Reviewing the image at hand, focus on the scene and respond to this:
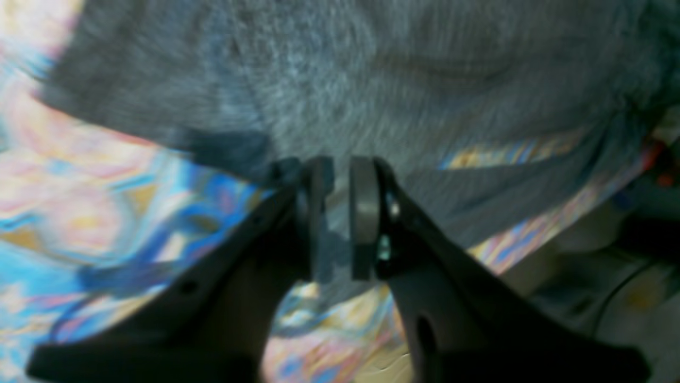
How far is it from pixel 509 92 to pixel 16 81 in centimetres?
33.6

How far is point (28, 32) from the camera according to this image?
0.125 meters

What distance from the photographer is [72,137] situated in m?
0.137

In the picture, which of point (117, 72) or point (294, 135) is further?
point (294, 135)

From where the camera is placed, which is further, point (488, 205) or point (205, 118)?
point (488, 205)

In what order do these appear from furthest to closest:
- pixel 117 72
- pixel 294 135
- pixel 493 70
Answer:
pixel 493 70, pixel 294 135, pixel 117 72

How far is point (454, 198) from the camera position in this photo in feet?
0.851

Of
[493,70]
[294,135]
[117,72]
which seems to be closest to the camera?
[117,72]

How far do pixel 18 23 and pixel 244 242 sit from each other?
0.154m

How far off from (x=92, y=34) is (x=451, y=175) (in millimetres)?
251

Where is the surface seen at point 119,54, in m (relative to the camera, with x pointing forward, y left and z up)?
(0.139, 0.110, 0.068)

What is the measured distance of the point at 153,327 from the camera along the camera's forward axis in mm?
52

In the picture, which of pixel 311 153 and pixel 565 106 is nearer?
pixel 311 153

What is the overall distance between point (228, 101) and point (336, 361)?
0.208m

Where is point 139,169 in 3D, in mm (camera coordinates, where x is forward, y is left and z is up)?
(152, 109, 13)

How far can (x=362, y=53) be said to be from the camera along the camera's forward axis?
197 millimetres

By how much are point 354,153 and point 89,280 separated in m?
0.170

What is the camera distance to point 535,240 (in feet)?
1.104

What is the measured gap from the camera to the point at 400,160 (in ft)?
0.746

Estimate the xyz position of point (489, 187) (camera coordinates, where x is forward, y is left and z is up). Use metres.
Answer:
(0.280, -0.140, 0.007)

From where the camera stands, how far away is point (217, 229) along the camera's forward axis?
176 mm

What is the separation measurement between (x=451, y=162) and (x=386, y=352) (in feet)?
0.580

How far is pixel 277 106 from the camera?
17.8 centimetres
